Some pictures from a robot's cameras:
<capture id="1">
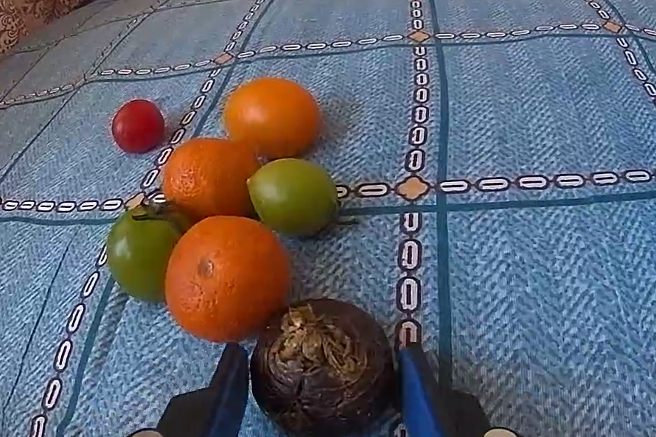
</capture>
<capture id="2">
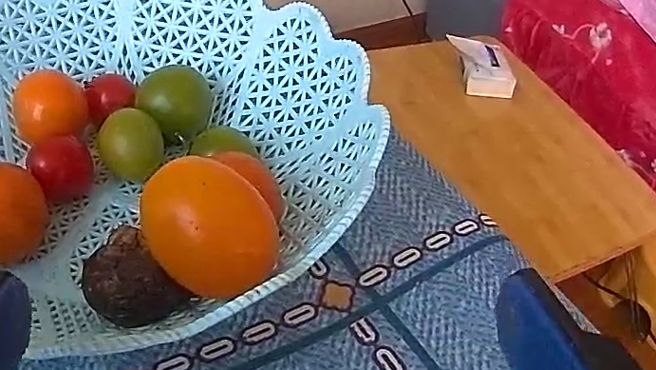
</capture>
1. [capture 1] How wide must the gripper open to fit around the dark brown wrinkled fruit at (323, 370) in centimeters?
about 3.9 centimetres
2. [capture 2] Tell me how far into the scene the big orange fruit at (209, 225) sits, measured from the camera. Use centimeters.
about 15.7 centimetres
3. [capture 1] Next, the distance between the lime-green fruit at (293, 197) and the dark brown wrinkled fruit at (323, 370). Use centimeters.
about 6.5 centimetres
